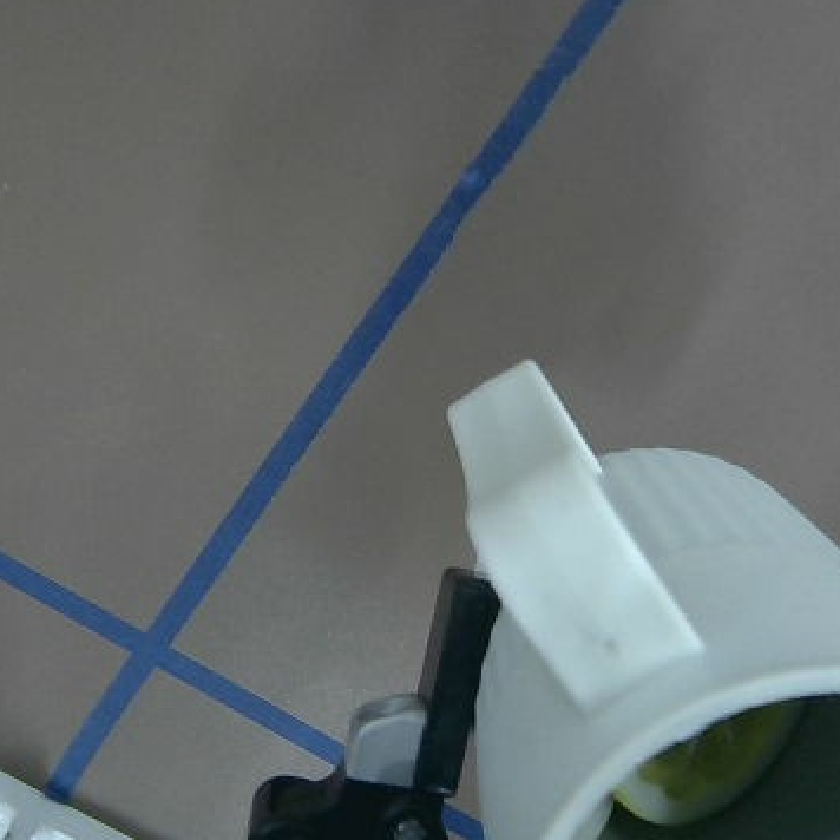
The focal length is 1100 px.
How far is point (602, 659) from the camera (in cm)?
14.8
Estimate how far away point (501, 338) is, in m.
0.36
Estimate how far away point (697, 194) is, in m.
0.35
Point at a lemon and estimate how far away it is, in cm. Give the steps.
Position in the image: (706, 770)
Endpoints: (630, 811), (793, 726)
Size in pixels = sqrt((793 - 630)^2 + (811 - 726)^2) = 184 px
True size ≈ 3.8 cm
Distance = focal length * true size / size in pixels = 1100 * 3.8 / 184 = 22.7 cm
